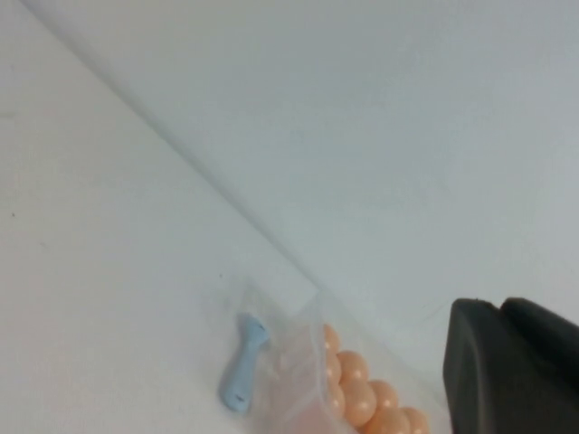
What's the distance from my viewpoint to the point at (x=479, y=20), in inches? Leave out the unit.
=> 30.9
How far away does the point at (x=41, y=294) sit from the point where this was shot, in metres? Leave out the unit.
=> 0.370
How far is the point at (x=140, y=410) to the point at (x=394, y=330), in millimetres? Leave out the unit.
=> 681
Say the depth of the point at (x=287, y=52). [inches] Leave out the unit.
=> 32.0
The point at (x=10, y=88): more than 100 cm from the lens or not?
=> no
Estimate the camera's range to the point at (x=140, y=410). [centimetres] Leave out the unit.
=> 35.6
